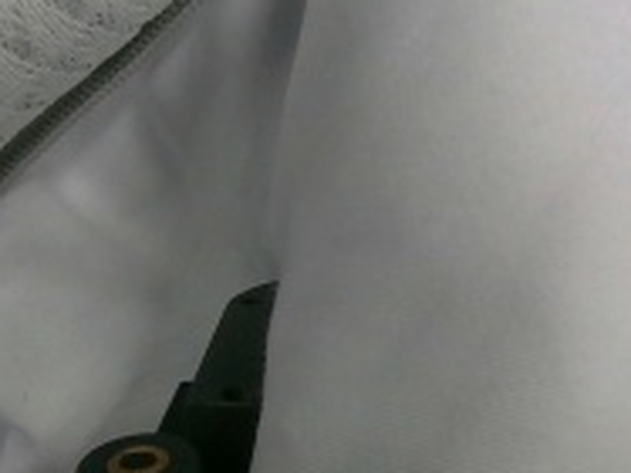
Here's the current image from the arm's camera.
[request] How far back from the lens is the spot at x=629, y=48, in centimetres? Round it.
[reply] roughly 7 centimetres
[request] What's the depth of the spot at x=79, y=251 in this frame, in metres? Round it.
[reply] roughly 0.12 metres
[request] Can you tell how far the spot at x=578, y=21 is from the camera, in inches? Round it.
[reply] roughly 3 inches
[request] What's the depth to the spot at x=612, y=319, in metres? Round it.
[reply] roughly 0.06 metres
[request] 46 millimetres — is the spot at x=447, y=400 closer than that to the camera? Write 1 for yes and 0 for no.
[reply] 0
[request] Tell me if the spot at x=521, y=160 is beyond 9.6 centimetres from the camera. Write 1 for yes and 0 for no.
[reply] 0
